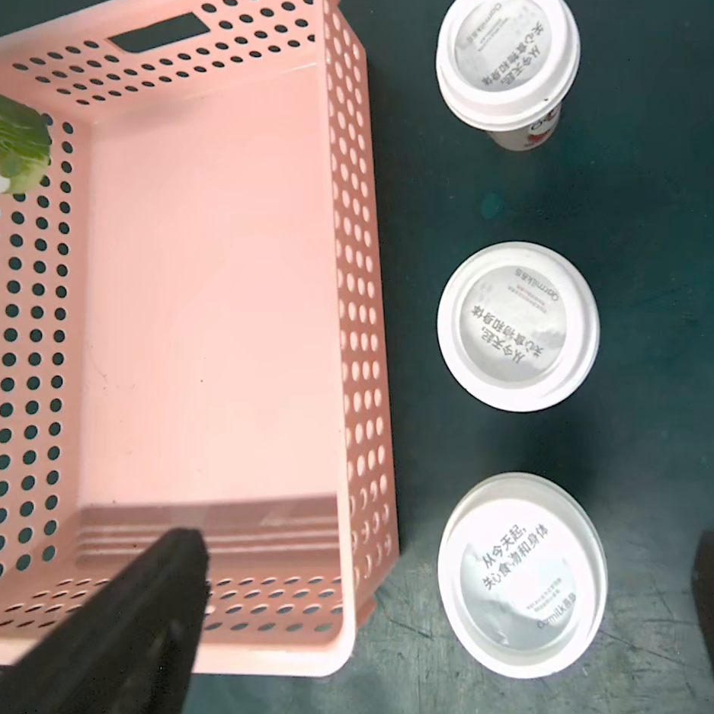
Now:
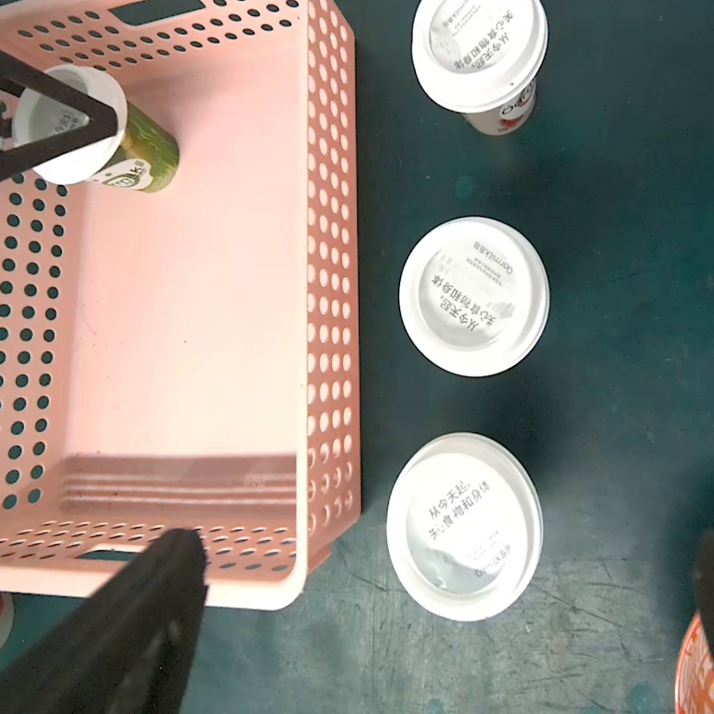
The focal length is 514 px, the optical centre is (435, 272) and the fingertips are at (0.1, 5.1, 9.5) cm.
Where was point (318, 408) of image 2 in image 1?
[355, 450]
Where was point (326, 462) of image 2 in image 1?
[365, 507]
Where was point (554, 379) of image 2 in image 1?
[596, 404]
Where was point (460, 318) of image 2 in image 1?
[504, 349]
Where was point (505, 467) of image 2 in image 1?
[564, 509]
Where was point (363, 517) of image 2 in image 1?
[401, 560]
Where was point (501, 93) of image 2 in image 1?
[534, 109]
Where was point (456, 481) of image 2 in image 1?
[511, 525]
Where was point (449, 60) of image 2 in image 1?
[477, 77]
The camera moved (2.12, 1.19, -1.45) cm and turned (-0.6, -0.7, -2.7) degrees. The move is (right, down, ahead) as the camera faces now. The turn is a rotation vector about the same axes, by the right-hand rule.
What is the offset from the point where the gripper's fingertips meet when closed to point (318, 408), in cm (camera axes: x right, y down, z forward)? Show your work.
Match in image 1: (355, 450)
Lens distortion: small
Without the rotation = (355, 450) rotated by (0.6, 0.7, 2.7) degrees = (354, 440)
Parallax in x = 354 - 318 = 36 px
Pixels from centre = 354 - 435 = -81 px
Depth = (focal length × move right - pixels from centre × move ahead) / parallax = (514 × 2.12 - (-81) × (-1.45)) / 36 = (1089.68 - 117.45) / 36 = 972.23 / 36 = 27.0 cm
Right of the camera ≈ -6.2 cm
Down from the camera ≈ 6.7 cm
From the fingertips = (right, down, depth) - fingertips = (-6.2, 6.7, 27.0) - (0.1, 5.1, 9.5) = (-6.3, 1.6, 17.5) cm
Between the fingers? no
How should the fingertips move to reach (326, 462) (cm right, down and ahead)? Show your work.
Match in image 1: (365, 507)
Lens distortion: small
Without the rotation = (365, 507) rotated by (0.6, 0.7, 2.7) degrees = (361, 497)
Parallax in x = 361 - 326 = 35 px
Pixels from centre = 361 - 435 = -74 px
Depth = (focal length × move right - pixels from centre × move ahead) / parallax = (514 × 2.12 - (-74) × (-1.45)) / 35 = (1089.68 - 107.3) / 35 = 982.38 / 35 = 28.1 cm
Right of the camera ≈ -6.0 cm
Down from the camera ≈ 9.7 cm
From the fingertips = (right, down, depth) - fingertips = (-6.0, 9.7, 28.1) - (0.1, 5.1, 9.5) = (-6.1, 4.6, 18.6) cm
Between the fingers? no
